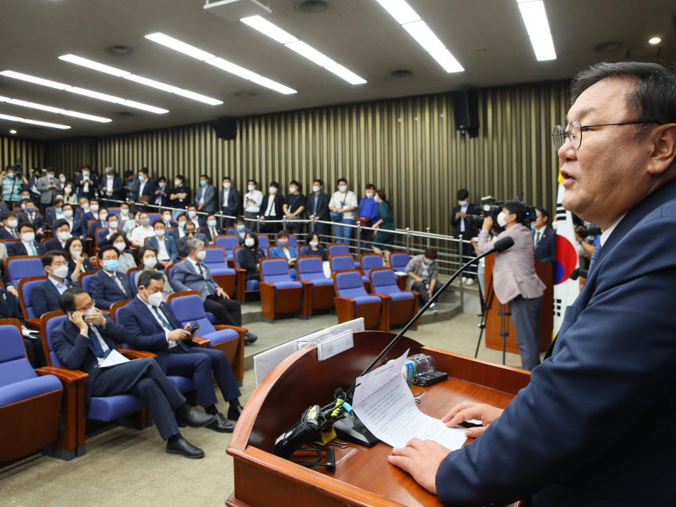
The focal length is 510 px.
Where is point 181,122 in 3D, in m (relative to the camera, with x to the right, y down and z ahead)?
(-3.79, -3.17, 12.32)

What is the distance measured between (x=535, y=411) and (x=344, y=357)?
0.71 meters

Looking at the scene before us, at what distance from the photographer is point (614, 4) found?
5480 millimetres

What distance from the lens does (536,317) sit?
12.5ft

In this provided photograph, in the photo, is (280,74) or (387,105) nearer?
(280,74)

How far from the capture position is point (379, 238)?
28.7 ft

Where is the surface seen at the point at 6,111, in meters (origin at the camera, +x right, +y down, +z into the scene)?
(-7.28, -3.12, 11.24)

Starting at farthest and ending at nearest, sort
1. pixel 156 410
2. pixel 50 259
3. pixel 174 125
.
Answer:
pixel 174 125 > pixel 50 259 > pixel 156 410

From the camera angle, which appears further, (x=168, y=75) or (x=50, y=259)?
(x=168, y=75)

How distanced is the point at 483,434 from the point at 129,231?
8380mm

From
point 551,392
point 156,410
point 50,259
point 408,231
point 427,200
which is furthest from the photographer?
point 427,200

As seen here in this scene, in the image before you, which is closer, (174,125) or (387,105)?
(387,105)

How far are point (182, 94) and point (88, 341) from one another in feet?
24.7

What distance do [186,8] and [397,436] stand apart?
5.91m

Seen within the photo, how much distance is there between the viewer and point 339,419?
1124 millimetres

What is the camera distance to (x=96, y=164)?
1462cm

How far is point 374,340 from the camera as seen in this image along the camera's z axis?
4.73ft

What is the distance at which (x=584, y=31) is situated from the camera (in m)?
6.24

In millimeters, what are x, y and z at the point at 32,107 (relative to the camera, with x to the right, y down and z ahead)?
(-6478, -3104, 10824)

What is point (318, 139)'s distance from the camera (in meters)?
10.9

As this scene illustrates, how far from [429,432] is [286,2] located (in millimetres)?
5483

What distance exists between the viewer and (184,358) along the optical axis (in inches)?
142

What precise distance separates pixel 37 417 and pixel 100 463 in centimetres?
44
